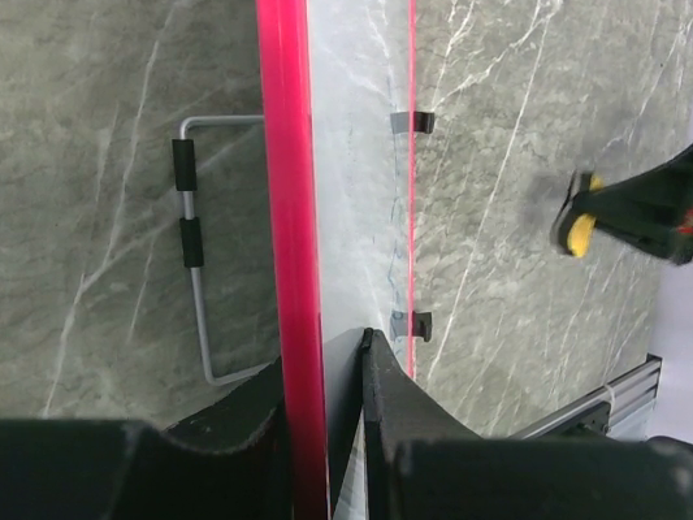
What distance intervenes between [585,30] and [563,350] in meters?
0.339

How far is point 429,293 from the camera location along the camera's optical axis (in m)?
0.411

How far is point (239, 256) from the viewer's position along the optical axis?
30.0 centimetres

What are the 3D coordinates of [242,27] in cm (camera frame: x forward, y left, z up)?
(27.7, 5.5, 12.4)

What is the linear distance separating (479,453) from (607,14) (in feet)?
1.936

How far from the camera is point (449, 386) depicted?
45.1 cm

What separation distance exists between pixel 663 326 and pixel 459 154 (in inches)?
23.45

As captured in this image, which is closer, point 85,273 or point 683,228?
point 85,273

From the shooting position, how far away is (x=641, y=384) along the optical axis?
2.473ft

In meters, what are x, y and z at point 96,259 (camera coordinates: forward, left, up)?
(0.252, 0.122, 0.000)

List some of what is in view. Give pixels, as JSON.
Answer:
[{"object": "board", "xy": [353, 157]}]

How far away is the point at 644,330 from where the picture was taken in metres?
0.729

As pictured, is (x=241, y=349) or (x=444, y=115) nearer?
(x=241, y=349)

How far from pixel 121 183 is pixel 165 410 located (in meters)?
0.128

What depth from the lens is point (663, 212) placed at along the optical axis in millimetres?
385

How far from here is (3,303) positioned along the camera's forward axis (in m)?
0.231

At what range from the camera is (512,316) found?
0.496 meters

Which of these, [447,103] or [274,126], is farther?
[447,103]
